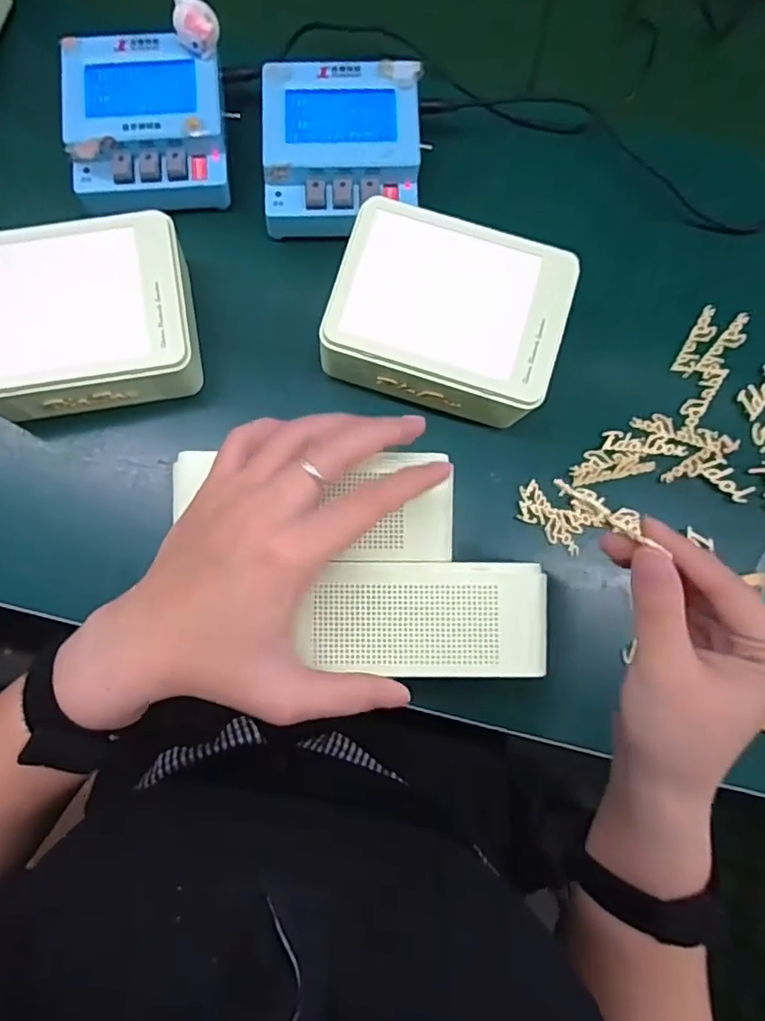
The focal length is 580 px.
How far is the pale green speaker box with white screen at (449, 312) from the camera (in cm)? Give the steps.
Endpoints: (333, 283), (559, 350)
Real size ≈ 15.2 cm
Apparent size = √((559 − 333)² + (350 − 283)²) = 236 px
Depth = focal length × real size / apparent size = 580 × 15.2 / 236 = 37.4 cm
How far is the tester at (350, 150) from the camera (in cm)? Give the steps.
Endpoints: (341, 61), (341, 238)
Real size ≈ 11.7 cm
Apparent size = 238 − 61 = 177 px
Depth = focal length × real size / apparent size = 580 × 11.7 / 177 = 38.3 cm
